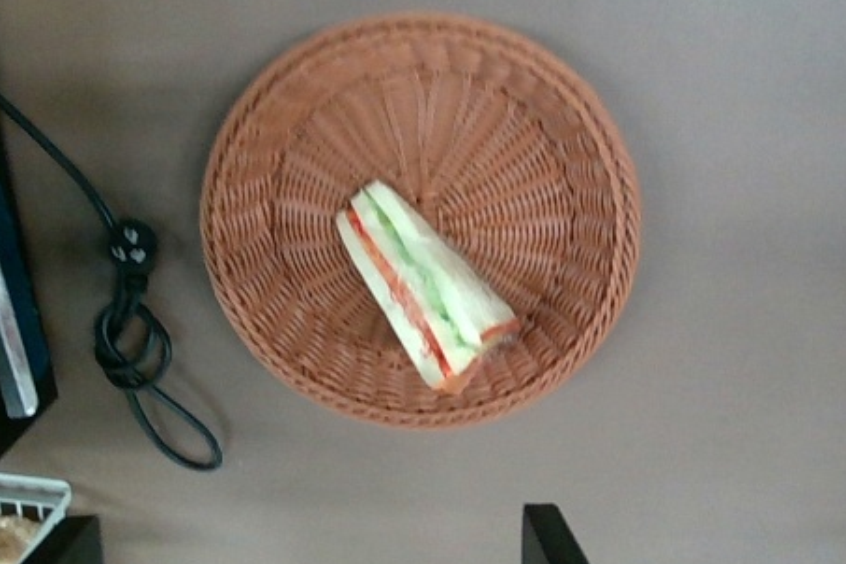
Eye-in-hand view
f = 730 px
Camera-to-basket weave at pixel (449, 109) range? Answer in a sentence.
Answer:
Seen from the camera, the basket weave at pixel (449, 109) lies at a depth of 49.2 centimetres.
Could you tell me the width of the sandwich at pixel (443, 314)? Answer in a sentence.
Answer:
The width of the sandwich at pixel (443, 314) is 6.3 centimetres.
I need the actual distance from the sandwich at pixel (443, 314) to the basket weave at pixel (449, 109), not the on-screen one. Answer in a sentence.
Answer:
The 3D distance between the sandwich at pixel (443, 314) and the basket weave at pixel (449, 109) comes to 14.5 centimetres.
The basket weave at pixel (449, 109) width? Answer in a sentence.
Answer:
The breadth of the basket weave at pixel (449, 109) is about 29.1 centimetres.
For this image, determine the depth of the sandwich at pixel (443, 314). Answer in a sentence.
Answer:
The sandwich at pixel (443, 314) sits 44.4 centimetres from the camera.
